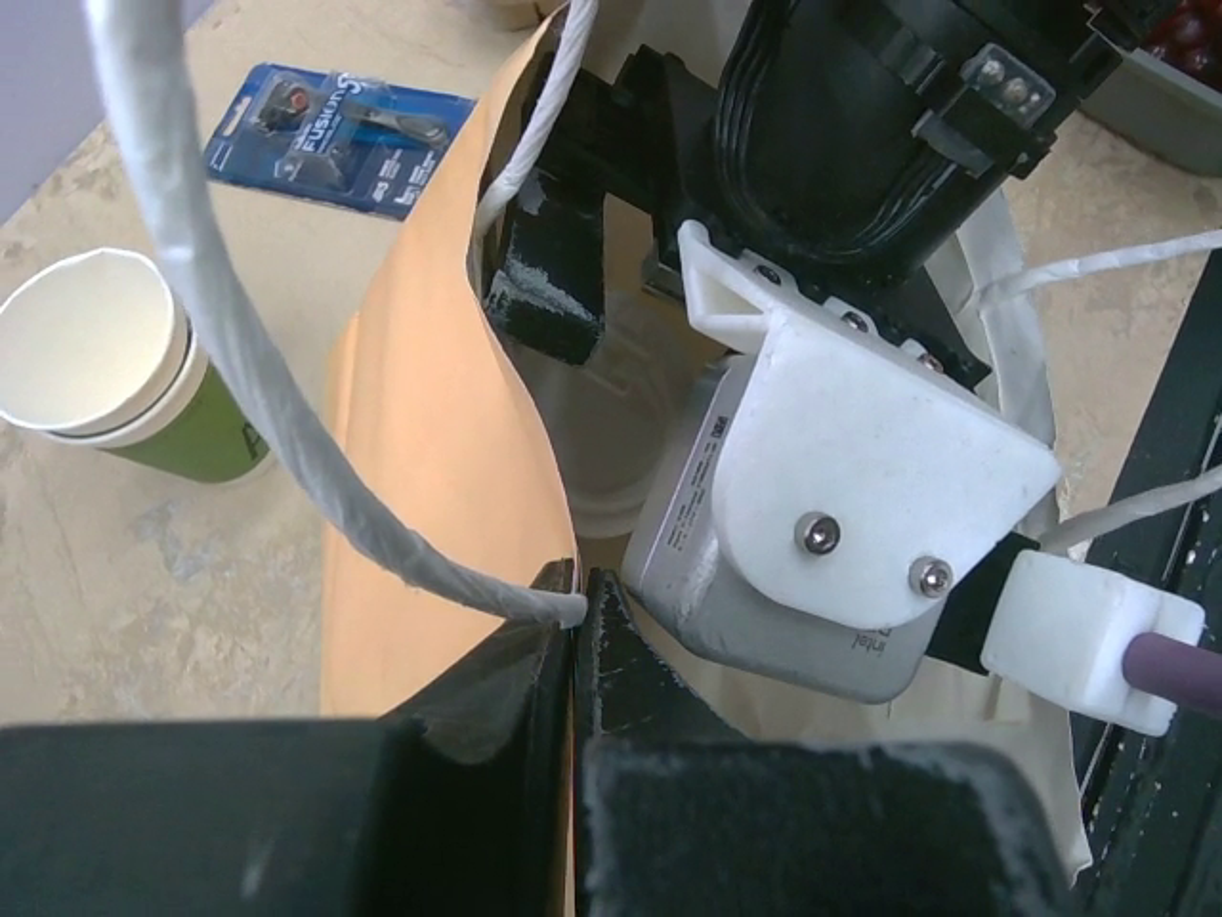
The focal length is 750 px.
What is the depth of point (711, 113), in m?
0.164
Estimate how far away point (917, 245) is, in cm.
14.4
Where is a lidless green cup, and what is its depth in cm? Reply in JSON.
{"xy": [107, 371], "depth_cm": 31.9}
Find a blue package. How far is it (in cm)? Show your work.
Location: (350, 142)
Edge pixels: (323, 201), (349, 76)
Size in pixels = √((349 − 323)² + (201 − 76)²) = 128 px
True size ≈ 8.7 cm
Depth = focal length × true size / size in pixels = 750 × 8.7 / 128 = 51.0 cm
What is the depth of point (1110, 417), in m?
0.399
